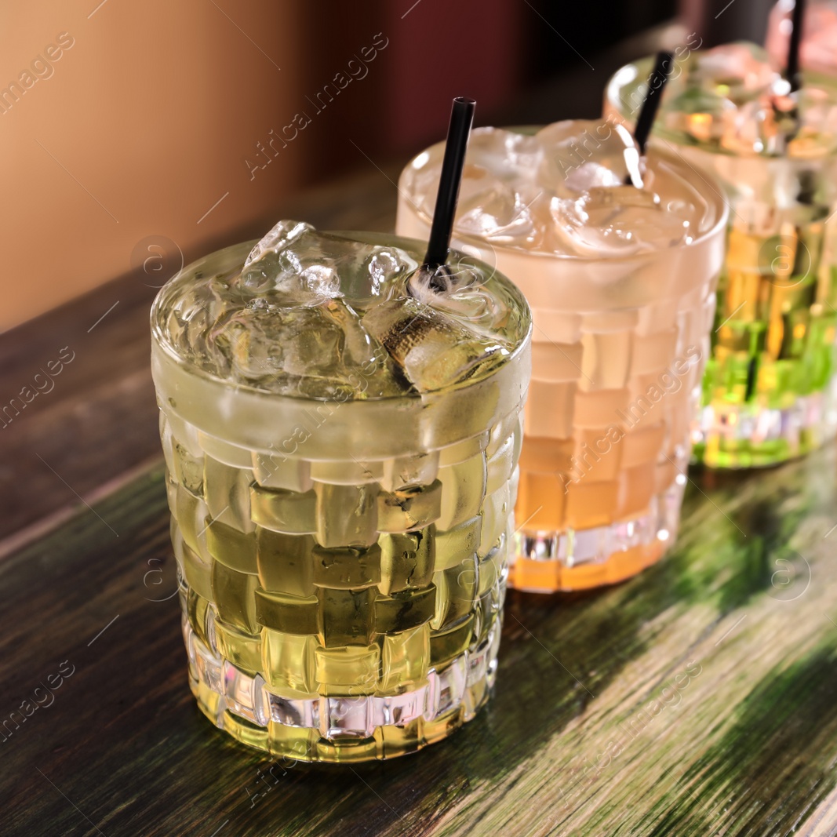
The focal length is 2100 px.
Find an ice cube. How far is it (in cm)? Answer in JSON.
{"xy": [300, 351], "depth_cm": 45.5}
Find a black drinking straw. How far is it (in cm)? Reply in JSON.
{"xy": [449, 183], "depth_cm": 47.6}
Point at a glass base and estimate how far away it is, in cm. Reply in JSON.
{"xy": [339, 713], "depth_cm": 48.5}
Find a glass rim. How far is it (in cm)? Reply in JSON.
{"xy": [580, 257], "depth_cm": 51.2}
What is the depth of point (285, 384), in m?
0.450
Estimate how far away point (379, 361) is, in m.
0.460
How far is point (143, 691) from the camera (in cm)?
50.9
